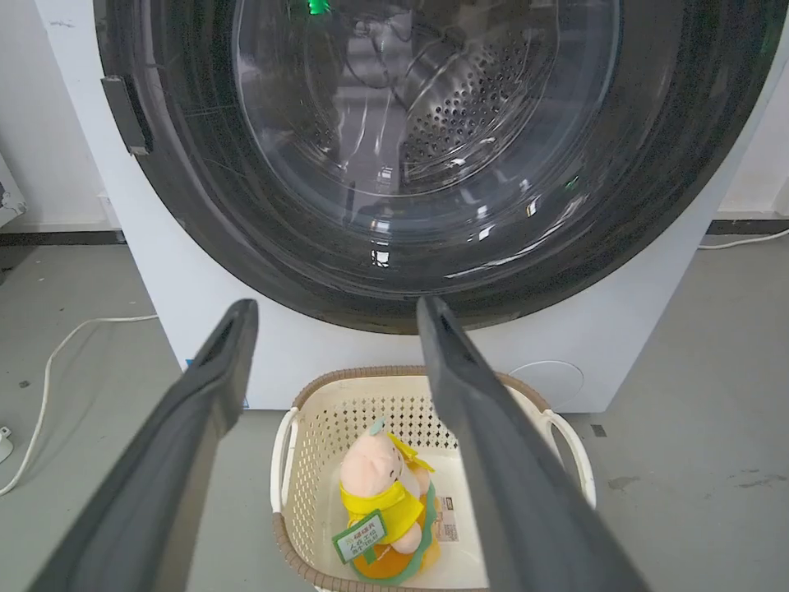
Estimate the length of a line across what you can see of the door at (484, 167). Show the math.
Real span ~ 46.9 cm
Endpoints: (141, 167), (717, 167)
Apparent span = 717 - 141 = 576 px
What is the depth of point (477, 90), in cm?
36.1
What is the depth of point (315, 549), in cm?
38.6
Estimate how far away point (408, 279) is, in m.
0.399
